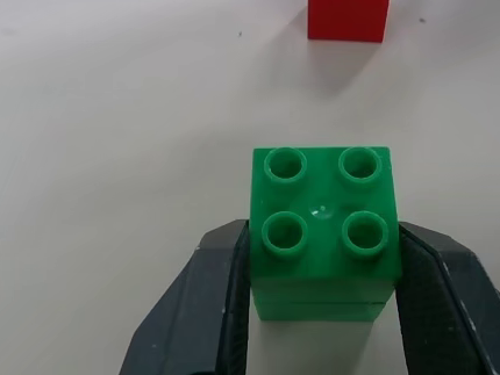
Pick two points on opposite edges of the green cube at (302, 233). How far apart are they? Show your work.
Real size ≈ 2.9 cm
Edges: (250, 233), (397, 233)
Size in pixels = 397 - 250 = 147 px
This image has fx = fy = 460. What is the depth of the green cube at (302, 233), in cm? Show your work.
Distance = focal length × real size / size in pixels = 460 × 2.9 / 147 = 9.1 cm
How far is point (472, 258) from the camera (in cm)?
7.4
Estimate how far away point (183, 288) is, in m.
0.070
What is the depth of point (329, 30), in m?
0.189
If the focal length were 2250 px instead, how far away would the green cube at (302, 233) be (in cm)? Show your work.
Distance = focal length × real size / size in pixels = 2250 × 2.9 / 147 = 44.4 cm
